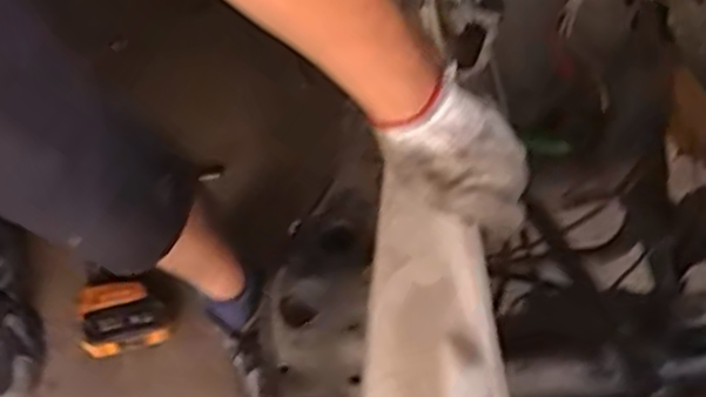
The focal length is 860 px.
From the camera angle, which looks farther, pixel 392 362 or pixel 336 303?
pixel 336 303

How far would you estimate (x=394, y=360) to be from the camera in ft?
1.675

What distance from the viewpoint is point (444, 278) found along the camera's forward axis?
0.524 metres

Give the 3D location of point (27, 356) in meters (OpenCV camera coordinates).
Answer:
(-0.427, 0.208, 1.121)

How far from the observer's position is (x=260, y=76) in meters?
1.321

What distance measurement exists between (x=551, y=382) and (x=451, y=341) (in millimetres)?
59

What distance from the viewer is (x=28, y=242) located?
1.202m

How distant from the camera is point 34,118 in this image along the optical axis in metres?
0.598

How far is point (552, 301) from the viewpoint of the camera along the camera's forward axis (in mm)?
770

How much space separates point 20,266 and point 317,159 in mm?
456

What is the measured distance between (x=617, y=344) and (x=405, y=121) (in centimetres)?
18.1

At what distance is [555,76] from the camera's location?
2.924 ft

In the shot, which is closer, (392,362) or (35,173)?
(392,362)

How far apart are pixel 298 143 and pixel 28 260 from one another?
16.68 inches

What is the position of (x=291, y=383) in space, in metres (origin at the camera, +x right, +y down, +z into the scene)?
(-0.050, 0.150, 0.692)

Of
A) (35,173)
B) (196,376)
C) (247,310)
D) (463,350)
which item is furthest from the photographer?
(196,376)

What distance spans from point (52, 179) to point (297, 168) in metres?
0.697

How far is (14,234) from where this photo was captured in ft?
3.975

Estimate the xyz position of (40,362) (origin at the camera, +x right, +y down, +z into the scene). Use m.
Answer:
(-0.419, 0.220, 1.144)

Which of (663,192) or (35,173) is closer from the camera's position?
(35,173)

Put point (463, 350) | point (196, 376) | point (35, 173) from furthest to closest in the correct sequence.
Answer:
point (196, 376), point (35, 173), point (463, 350)

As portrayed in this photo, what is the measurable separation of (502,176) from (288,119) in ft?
2.619

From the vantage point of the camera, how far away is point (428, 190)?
0.535 metres
